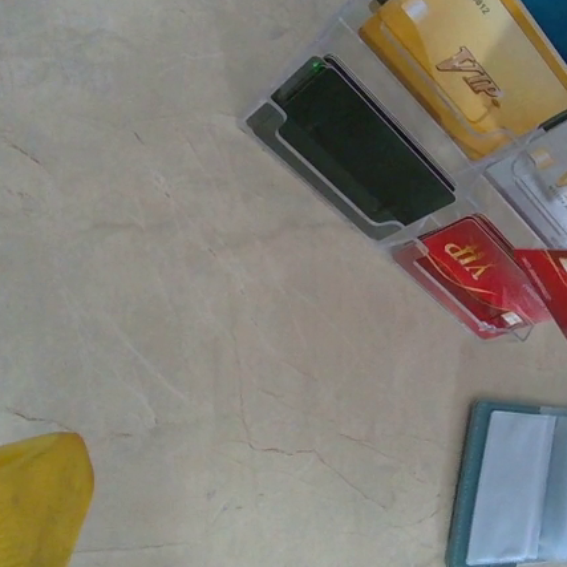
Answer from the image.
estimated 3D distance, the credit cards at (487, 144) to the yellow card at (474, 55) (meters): 0.045
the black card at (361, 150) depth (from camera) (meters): 0.238
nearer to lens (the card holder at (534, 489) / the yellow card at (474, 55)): yellow card
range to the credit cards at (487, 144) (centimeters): 24.9
